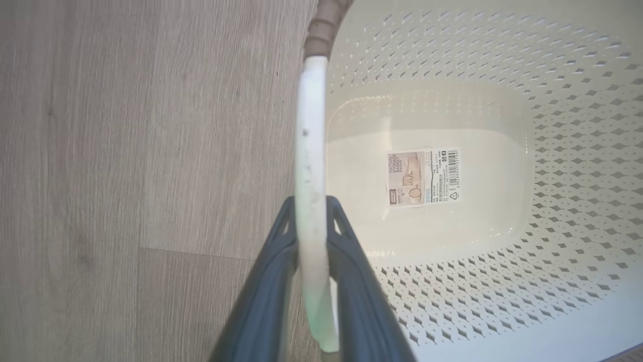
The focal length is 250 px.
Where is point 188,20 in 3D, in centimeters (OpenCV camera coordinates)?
(-14.1, -16.5, 26.0)

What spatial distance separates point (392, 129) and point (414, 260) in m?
0.14

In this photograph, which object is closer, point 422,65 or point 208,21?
point 422,65

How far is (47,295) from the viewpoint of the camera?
0.898 feet

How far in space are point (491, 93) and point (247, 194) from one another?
0.27 m

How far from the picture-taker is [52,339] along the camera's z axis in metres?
0.28

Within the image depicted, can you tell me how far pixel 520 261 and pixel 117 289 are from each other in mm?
437

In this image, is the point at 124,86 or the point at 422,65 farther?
the point at 124,86

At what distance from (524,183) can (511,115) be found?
0.254 feet

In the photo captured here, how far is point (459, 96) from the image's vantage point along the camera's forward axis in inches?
9.66

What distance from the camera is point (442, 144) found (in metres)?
0.27

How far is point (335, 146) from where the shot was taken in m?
0.26

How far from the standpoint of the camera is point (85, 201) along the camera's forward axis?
0.879ft

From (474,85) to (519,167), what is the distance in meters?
0.11

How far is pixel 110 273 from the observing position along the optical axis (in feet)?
0.90

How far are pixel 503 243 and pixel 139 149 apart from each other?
1.346 feet

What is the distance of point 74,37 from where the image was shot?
0.26 metres

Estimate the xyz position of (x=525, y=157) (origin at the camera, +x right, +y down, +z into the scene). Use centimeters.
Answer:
(22.0, -1.7, 25.3)

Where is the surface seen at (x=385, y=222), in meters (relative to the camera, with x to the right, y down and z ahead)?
(0.074, 0.055, 0.271)

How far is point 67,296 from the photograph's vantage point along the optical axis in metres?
0.27

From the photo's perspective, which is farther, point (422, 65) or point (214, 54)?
point (214, 54)
